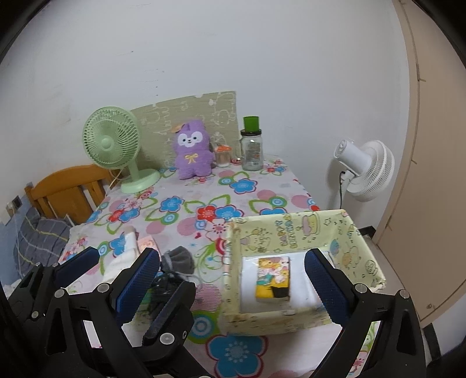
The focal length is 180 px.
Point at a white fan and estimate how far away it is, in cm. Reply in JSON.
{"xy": [369, 164], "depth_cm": 56.6}
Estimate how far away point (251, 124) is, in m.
0.539
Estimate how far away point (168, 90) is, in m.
0.564
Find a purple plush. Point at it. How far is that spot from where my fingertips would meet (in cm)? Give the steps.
Where the fingertips would meet: pixel (233, 248), depth ≈ 12.9 cm
Purple plush: pixel (193, 160), depth ≈ 59.1 cm
Forward = object depth − fingertip depth = 59.1 − 12.9 = 46.2 cm
Right of the fingertips ≈ -13.1 cm
Down from the fingertips ≈ -16.8 cm
Distance = √(forward² + right² + down²) = √(46.2² + (-13.1)² + (-16.8)²) = 50.9 cm
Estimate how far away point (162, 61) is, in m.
0.491
